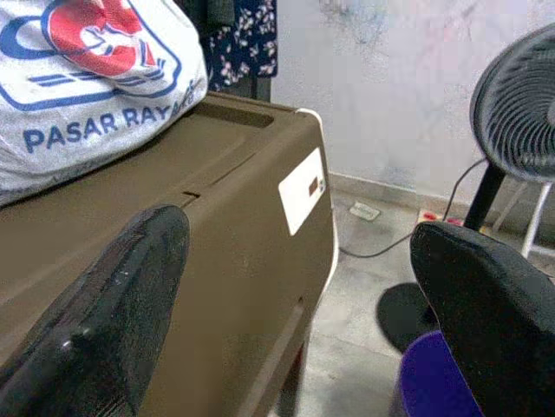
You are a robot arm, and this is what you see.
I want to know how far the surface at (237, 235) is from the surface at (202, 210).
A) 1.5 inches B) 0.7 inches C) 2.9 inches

A)

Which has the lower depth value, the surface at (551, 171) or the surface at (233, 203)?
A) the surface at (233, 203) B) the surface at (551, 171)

A)

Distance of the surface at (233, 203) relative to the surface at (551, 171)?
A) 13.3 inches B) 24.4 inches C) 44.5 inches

B)

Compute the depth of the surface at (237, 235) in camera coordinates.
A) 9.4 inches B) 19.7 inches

A)

